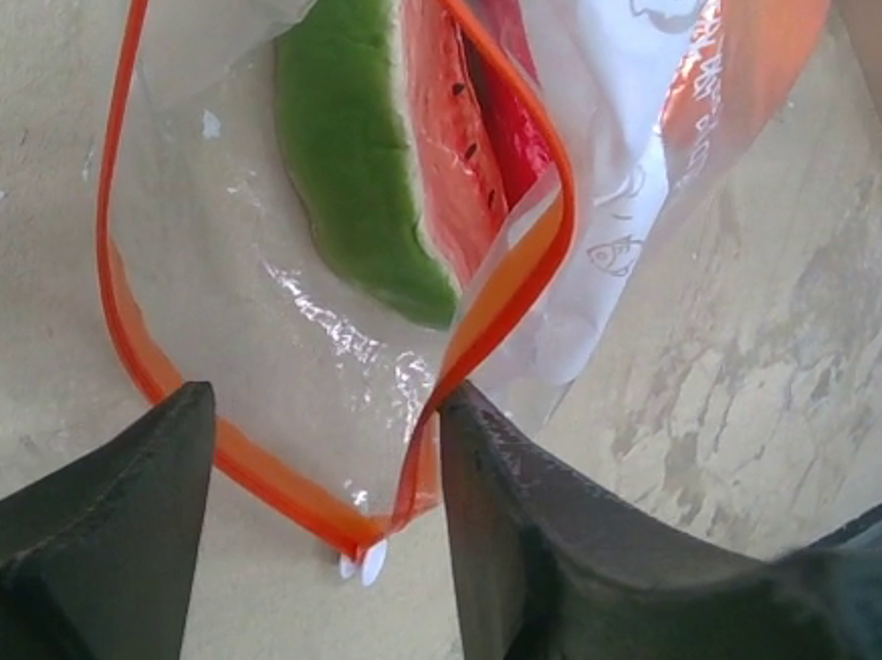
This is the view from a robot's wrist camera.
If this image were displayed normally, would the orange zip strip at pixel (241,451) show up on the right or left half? Left.
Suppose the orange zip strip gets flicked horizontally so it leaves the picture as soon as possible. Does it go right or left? Left.
